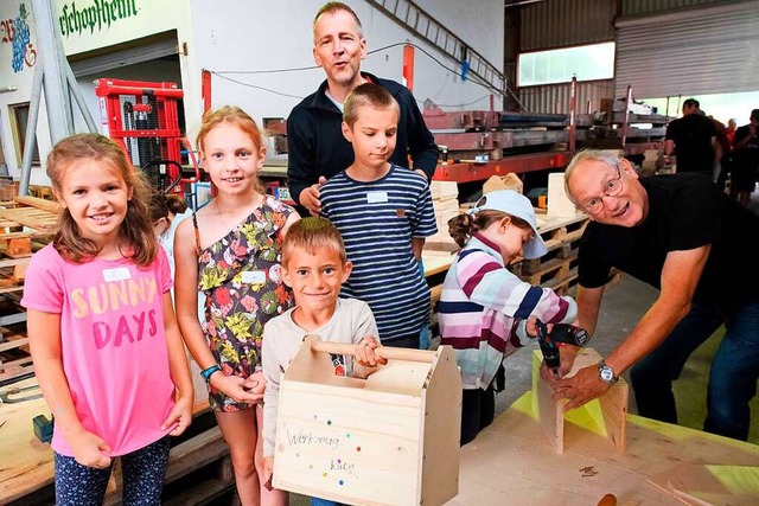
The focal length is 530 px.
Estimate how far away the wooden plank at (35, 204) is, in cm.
450.4
